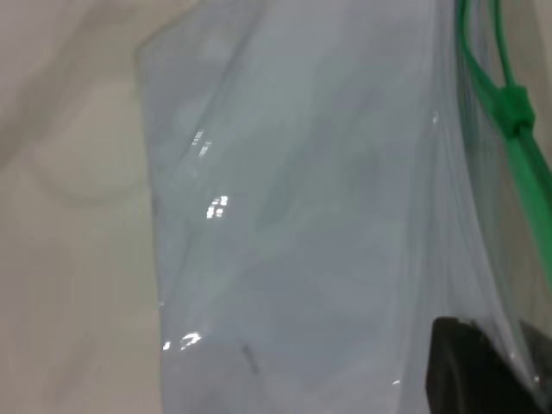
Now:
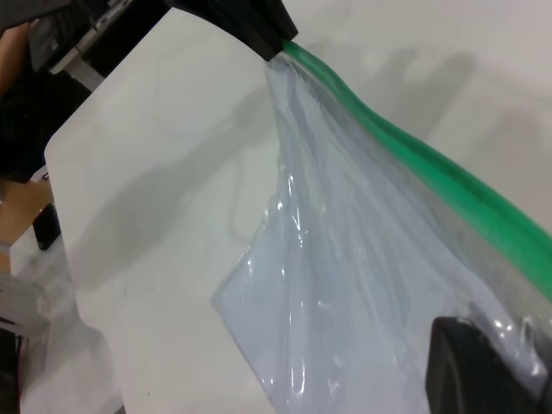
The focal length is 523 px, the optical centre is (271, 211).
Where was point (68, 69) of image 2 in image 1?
out of view
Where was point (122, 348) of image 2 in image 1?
out of view
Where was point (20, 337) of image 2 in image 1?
out of view
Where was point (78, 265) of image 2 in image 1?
out of view
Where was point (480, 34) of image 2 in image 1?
out of view
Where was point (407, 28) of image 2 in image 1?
out of view
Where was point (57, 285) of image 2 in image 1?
out of view
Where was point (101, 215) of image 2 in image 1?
out of view
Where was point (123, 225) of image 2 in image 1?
out of view
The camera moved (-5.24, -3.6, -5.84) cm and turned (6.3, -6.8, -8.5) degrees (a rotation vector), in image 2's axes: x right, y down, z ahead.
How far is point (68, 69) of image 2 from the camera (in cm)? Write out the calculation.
In image 1: out of view, so can't triangulate
Depth by eye ≈ 106.2 cm
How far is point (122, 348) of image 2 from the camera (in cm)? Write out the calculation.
In image 1: out of view, so can't triangulate
Depth by eye ≈ 47.5 cm
